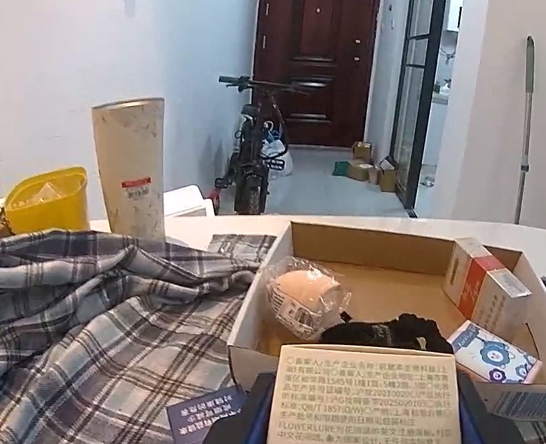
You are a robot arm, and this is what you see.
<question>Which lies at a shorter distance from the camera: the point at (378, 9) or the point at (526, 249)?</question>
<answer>The point at (526, 249) is nearer.</answer>
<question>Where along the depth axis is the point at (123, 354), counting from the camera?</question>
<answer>I'd say 0.28 m.</answer>
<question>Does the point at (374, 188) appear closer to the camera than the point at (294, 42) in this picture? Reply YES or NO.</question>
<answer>YES</answer>
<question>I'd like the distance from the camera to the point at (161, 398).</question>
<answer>Estimated at 0.24 m.</answer>
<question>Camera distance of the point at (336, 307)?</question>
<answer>About 0.28 m from the camera.</answer>
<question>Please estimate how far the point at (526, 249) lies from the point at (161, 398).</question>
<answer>It comes to 0.48 m.</answer>
